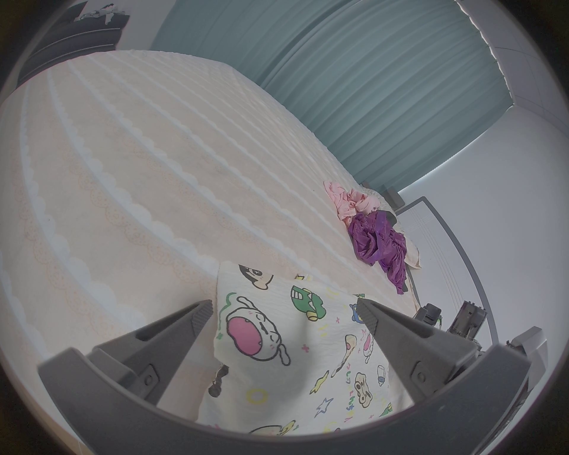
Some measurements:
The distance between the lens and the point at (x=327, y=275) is 26.2 cm.
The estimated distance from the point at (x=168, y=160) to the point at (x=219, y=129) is 15.8 cm.
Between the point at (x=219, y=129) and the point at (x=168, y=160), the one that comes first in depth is the point at (x=168, y=160).
